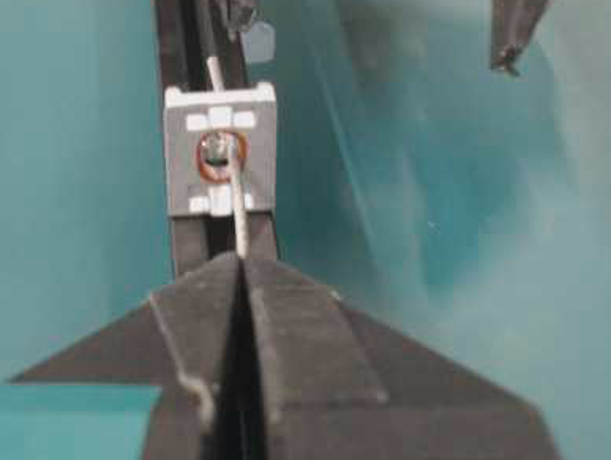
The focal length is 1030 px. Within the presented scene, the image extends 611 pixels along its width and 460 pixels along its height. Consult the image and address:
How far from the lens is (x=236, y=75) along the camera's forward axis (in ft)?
0.72

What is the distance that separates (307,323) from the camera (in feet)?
0.36

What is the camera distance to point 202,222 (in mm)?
191

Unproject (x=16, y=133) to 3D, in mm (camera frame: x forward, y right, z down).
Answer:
(259, -74, -25)

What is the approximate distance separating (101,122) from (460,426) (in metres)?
0.20

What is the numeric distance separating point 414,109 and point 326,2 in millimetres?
54

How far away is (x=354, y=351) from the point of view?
0.10 m

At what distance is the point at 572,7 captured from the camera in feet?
1.05

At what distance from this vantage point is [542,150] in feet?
0.89

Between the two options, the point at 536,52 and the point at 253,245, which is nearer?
the point at 253,245

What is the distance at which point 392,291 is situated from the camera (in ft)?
0.77

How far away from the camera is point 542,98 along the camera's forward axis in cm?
28.8

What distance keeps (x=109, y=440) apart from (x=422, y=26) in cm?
25.1

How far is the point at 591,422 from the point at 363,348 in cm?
12.7

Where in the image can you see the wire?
(237,212)

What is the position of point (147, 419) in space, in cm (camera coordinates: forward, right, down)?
(7.5, -1.2, 1.4)

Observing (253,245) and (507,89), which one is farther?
(507,89)

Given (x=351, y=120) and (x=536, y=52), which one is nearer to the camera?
(x=351, y=120)
